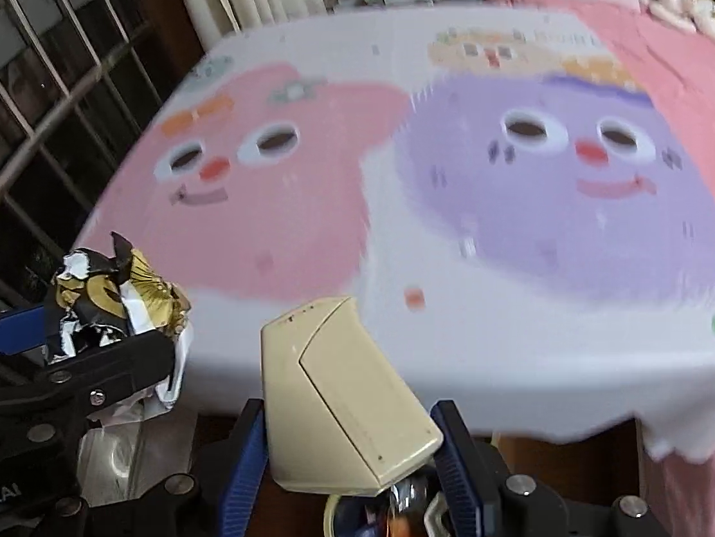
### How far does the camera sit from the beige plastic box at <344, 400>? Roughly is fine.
The depth is 0.11 m.

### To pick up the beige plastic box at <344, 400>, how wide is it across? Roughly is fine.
0.04 m, roughly.

